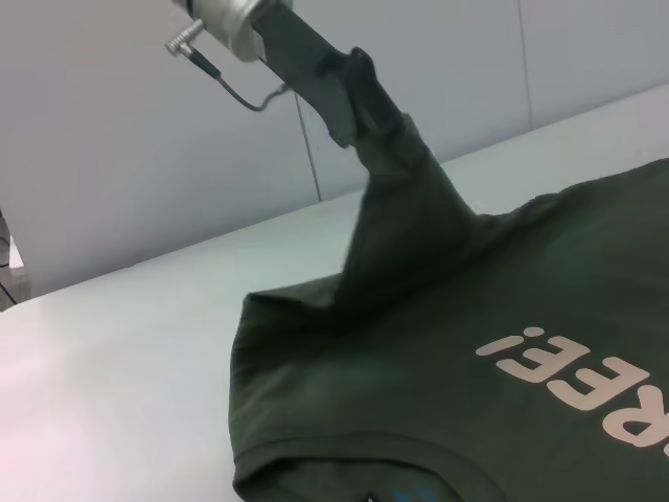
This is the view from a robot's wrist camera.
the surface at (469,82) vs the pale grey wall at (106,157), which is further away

The surface at (469,82)

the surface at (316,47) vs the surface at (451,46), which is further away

The surface at (451,46)

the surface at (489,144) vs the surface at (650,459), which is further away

The surface at (489,144)

